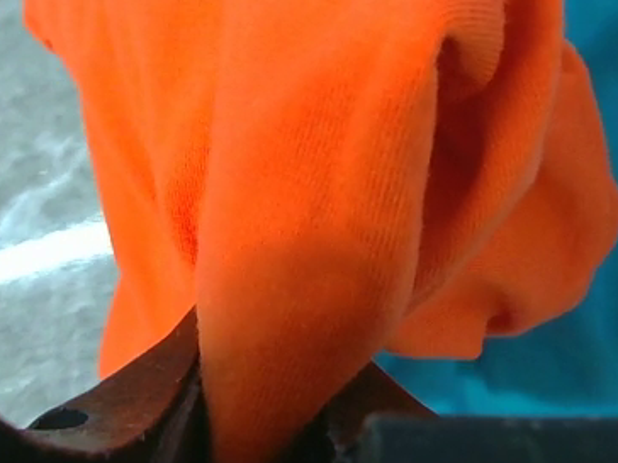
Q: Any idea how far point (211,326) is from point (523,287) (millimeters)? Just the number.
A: 114
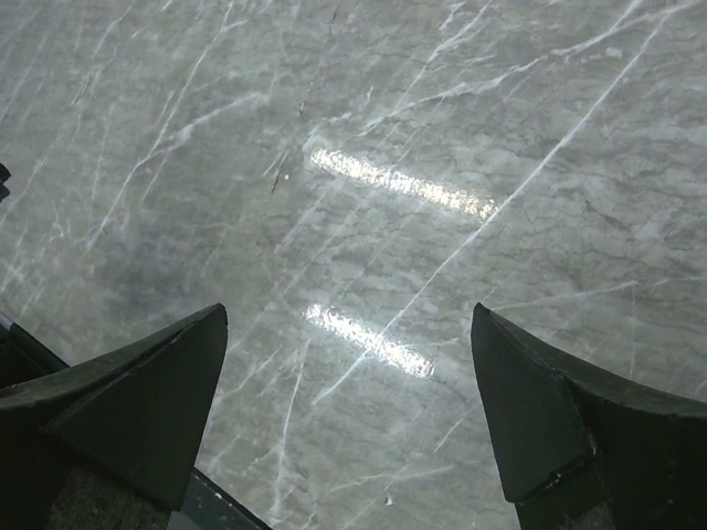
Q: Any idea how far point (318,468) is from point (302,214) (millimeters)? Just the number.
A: 188
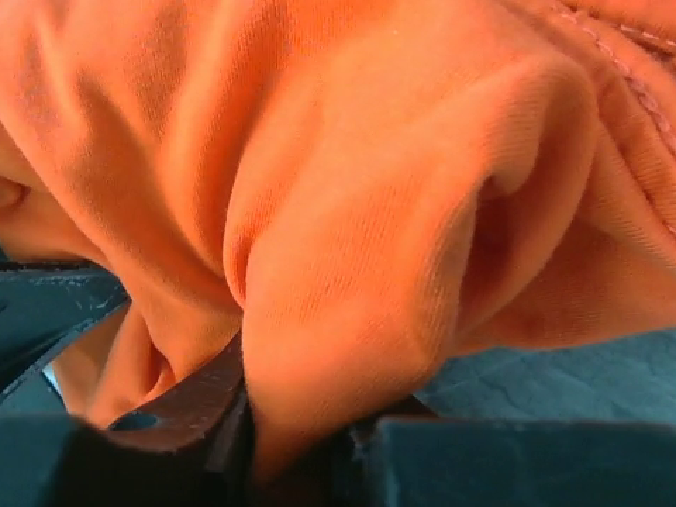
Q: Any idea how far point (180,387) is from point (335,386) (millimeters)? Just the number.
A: 28
